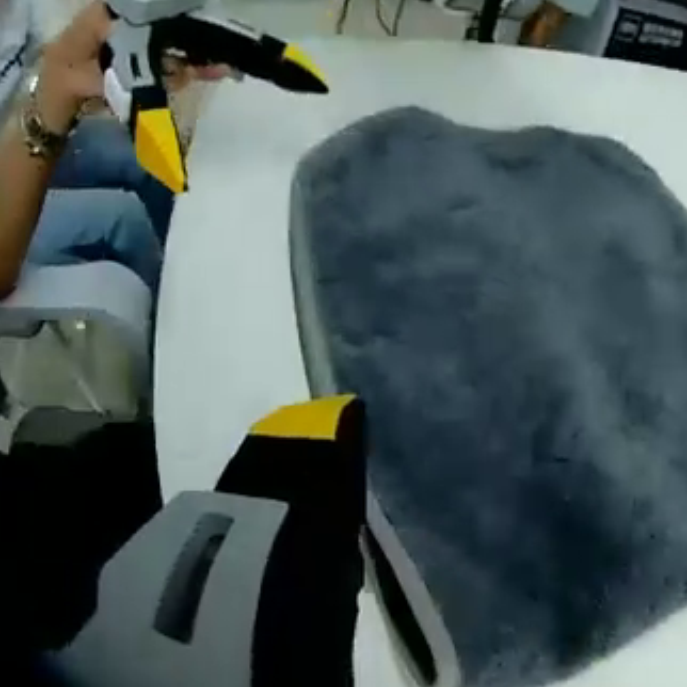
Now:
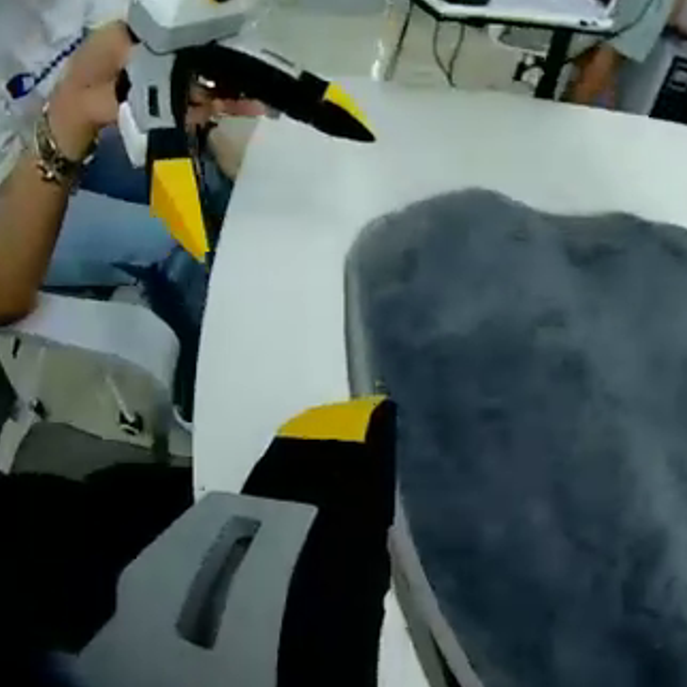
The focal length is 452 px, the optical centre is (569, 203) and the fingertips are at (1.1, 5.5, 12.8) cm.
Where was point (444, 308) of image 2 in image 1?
[376, 205]
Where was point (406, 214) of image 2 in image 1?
[343, 132]
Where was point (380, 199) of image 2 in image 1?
[325, 129]
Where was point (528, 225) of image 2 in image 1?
[454, 136]
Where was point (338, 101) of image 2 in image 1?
[295, 59]
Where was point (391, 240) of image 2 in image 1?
[328, 152]
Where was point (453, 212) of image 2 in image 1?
[383, 126]
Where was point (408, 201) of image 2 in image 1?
[347, 123]
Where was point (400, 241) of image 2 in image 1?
[335, 151]
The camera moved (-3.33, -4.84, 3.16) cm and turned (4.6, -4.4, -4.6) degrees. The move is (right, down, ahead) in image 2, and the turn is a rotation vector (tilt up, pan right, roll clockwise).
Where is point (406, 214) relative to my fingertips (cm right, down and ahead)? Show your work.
In image 1: (343, 132)
Lens distortion: too large to triangulate
Estimated depth: about 31.7 cm
Right of the camera: about -12.0 cm
Down from the camera: about 0.8 cm
Offset = (right, down, depth) - fingertips = (-12.0, 0.8, 31.7) - (1.1, 5.5, 12.8) = (-13.1, -4.7, 18.9) cm
Would the fingertips close on that exact spot? no
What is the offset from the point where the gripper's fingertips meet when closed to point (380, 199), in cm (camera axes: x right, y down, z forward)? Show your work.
In image 1: (325, 129)
Lens distortion: too large to triangulate
Estimated depth: about 33.4 cm
Right of the camera: about -14.8 cm
Down from the camera: about -0.3 cm
Offset = (right, down, depth) - fingertips = (-14.8, -0.3, 33.4) - (1.1, 5.5, 12.8) = (-15.9, -5.8, 20.6) cm
Would the fingertips close on that exact spot? no
